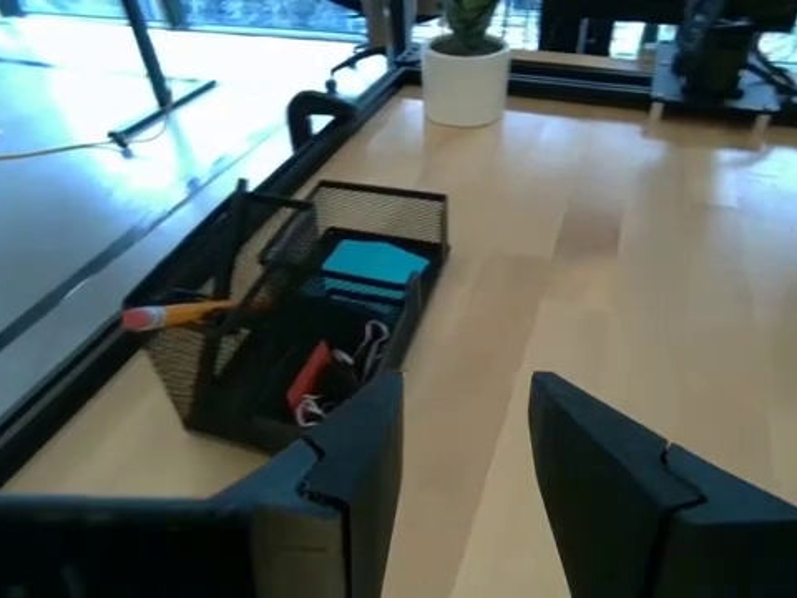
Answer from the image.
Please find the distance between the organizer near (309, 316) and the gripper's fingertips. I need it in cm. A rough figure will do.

Around 24 cm to the organizer near (309, 316).

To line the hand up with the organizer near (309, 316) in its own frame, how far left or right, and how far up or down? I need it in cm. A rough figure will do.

The gripper should go 7 cm to the left and 7 cm down.

